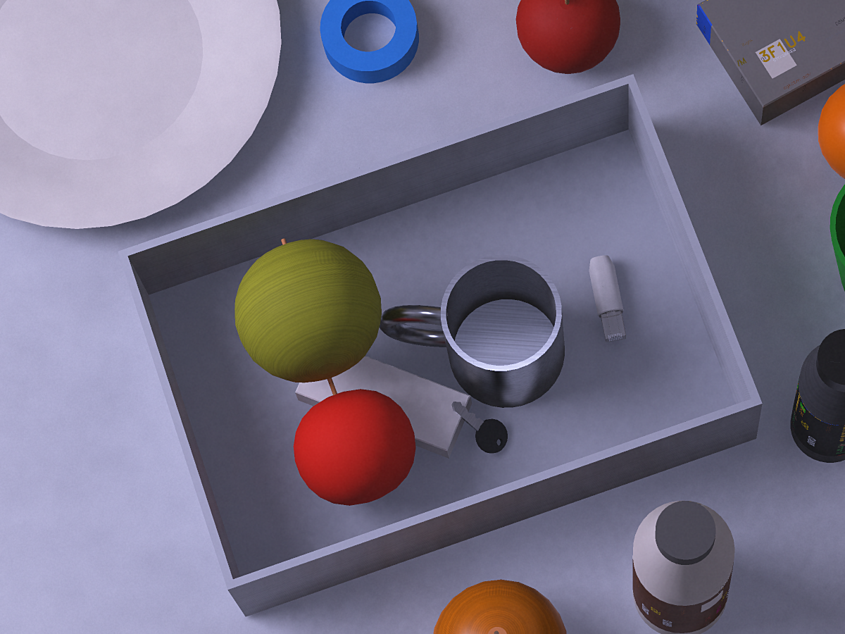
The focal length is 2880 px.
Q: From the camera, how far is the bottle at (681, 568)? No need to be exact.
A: approx. 1.4 m
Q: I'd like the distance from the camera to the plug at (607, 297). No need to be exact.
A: approx. 1.6 m
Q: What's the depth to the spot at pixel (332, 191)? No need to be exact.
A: approx. 1.6 m
